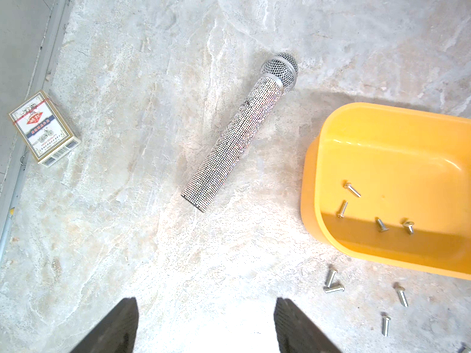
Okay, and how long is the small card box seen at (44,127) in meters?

0.091 m

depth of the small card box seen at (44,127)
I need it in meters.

0.281 m

